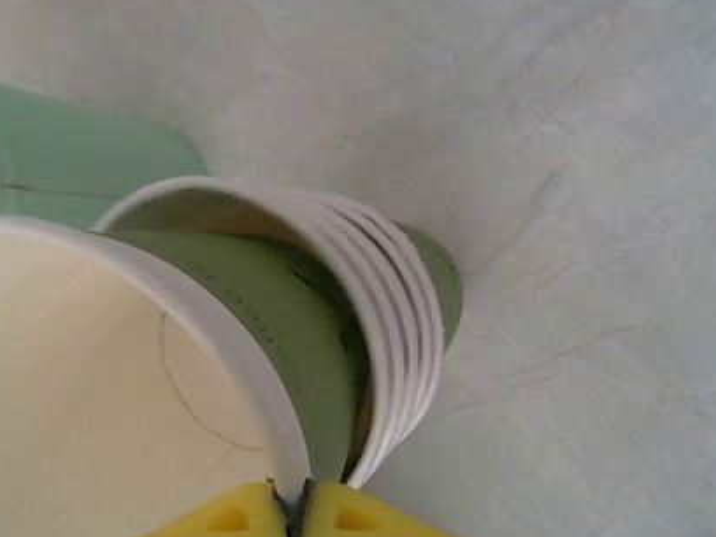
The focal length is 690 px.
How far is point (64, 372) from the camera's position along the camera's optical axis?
150 mm

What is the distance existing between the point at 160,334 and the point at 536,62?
0.21 m

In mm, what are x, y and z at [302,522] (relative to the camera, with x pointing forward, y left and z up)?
(78, 6, -29)

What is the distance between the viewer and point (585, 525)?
0.30 meters

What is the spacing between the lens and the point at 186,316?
84mm

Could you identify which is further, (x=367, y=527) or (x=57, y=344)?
(x=57, y=344)

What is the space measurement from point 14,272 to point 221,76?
9.81 inches

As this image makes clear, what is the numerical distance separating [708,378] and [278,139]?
0.697ft

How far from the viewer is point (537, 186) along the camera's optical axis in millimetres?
301

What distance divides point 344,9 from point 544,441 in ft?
0.70

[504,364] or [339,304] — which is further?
[504,364]

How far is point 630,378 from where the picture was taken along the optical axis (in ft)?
0.96

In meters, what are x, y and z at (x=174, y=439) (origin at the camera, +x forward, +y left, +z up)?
(0.168, 0.046, -0.043)

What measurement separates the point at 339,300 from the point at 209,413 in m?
0.05

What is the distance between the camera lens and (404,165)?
0.32 metres

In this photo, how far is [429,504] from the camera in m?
0.32

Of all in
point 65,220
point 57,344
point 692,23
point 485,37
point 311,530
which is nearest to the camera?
point 311,530

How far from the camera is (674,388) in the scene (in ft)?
0.94

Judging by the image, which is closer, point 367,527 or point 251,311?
point 367,527

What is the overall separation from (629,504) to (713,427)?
0.149ft

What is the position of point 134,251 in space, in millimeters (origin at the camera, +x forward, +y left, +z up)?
(91, 30, 2)

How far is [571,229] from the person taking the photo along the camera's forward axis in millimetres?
297

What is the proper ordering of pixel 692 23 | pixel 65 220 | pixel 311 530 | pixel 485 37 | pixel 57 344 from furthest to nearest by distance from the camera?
pixel 485 37 > pixel 692 23 > pixel 65 220 > pixel 57 344 > pixel 311 530
